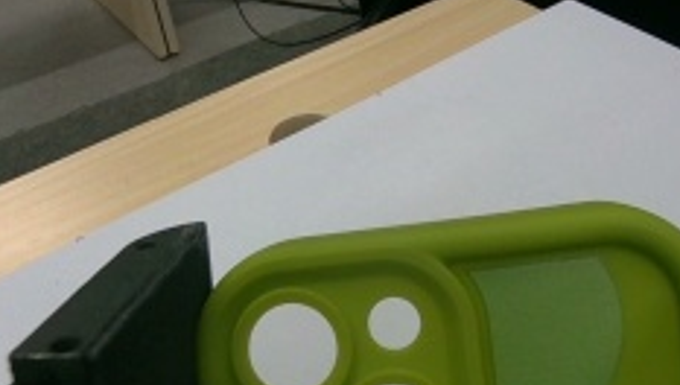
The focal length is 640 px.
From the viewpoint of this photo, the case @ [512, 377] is eight centimetres away.
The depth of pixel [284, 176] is thirty-eight centimetres.
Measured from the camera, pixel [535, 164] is thirty-seven centimetres away.
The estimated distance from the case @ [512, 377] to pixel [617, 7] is one hundred twelve centimetres.
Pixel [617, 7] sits one hundred six centimetres from the camera.
